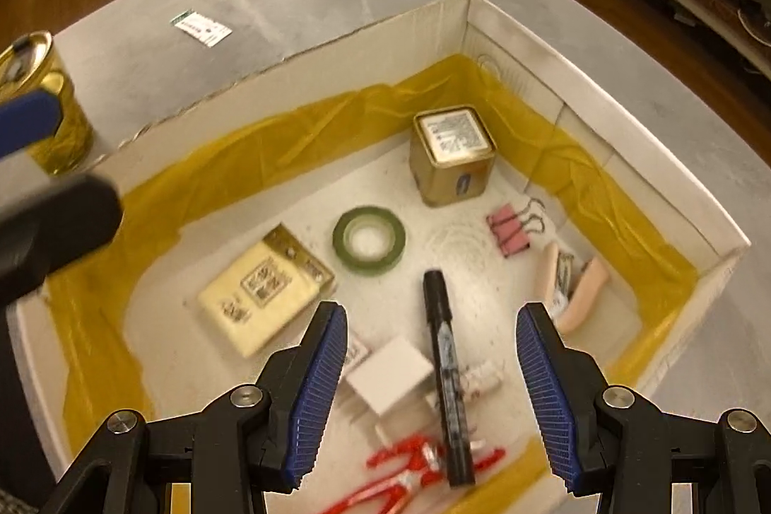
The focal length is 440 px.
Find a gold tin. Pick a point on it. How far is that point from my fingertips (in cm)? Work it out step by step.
Where the fingertips would meet: at (430, 320), depth ≈ 12.9 cm
Gold tin: at (454, 148), depth ≈ 27.5 cm
Forward = object depth - fingertip depth = 27.5 - 12.9 = 14.6 cm
Right of the fingertips ≈ 1.6 cm
Down from the fingertips ≈ -6.9 cm
Total distance = √(forward² + right² + down²) = √(14.6² + 1.6² + (-6.9)²) = 16.2 cm
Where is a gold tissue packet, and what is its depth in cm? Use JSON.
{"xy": [277, 278], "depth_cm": 24.3}
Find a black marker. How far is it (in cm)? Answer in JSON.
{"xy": [454, 425], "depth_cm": 20.8}
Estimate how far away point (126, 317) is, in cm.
23.5
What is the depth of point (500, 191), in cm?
31.9
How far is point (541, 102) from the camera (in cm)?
25.1
